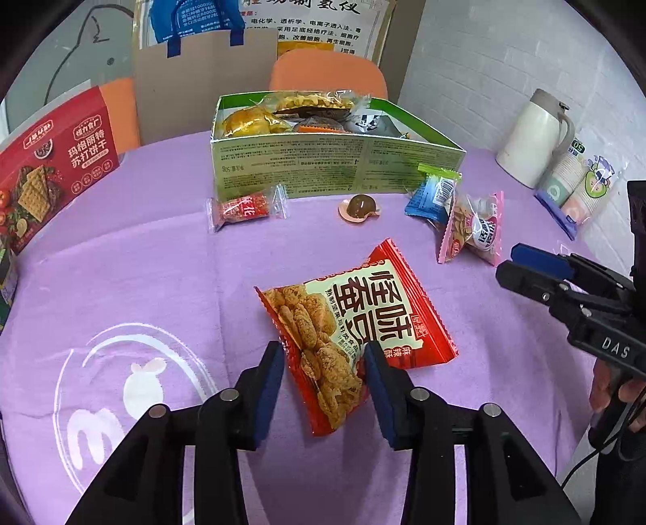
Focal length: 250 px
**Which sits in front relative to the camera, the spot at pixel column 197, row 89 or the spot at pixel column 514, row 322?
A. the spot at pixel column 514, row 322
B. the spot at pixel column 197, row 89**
A.

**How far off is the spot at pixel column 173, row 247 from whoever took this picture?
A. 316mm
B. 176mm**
B.

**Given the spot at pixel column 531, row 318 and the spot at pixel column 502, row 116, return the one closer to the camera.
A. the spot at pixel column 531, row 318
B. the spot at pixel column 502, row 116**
A.

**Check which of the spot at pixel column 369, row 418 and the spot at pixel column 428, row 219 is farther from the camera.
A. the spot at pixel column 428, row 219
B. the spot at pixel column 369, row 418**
A.

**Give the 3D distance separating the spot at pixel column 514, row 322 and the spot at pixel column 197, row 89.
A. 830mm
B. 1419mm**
A.

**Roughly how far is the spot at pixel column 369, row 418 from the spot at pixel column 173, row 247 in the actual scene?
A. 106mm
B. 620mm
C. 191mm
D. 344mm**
C.

